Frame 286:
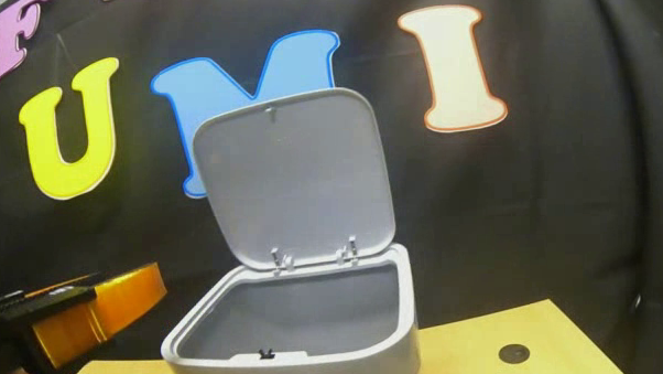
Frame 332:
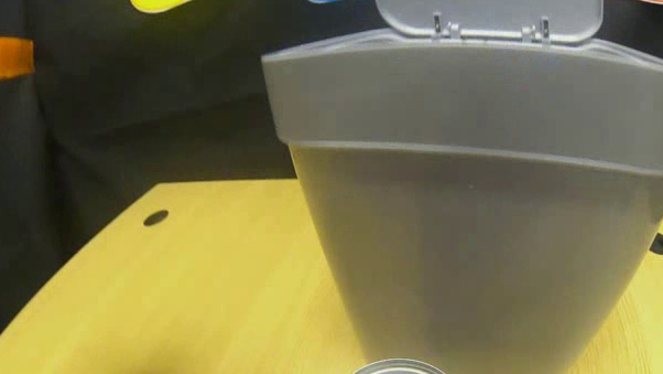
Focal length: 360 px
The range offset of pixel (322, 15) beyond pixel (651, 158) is 16.5 in.
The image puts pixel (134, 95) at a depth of 25.7 in.
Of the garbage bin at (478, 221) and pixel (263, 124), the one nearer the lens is the garbage bin at (478, 221).
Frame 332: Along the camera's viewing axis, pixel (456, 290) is 6.2 in out.
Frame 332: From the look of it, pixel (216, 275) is 17.0 in from the camera.
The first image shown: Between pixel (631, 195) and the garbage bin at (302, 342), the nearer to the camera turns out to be the garbage bin at (302, 342).
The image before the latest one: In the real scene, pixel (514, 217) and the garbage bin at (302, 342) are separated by 19.1 in, point to point.
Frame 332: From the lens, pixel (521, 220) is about 4.8 in away.
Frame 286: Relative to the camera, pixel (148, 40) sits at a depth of 22.9 in.
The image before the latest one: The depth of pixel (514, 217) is 24.6 in.
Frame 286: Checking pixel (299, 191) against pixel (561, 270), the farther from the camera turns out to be pixel (561, 270).
